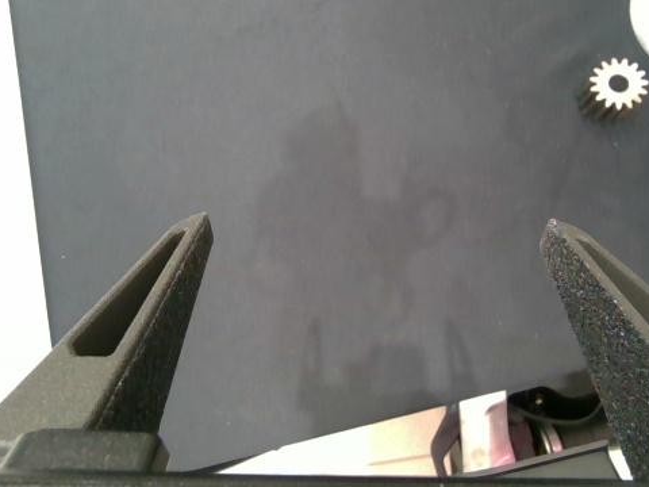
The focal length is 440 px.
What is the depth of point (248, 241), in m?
0.36
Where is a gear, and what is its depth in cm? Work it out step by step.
Location: (615, 89)
Opposite edges: (589, 78), (639, 103)
Size in the image = √((639 − 589)² + (103 − 78)²) = 56 px
Physical size ≈ 4.1 cm
Distance = focal length × physical size / size in the image = 440 × 4.1 / 56 = 32.2 cm
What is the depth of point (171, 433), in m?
0.34
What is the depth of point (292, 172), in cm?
36.7
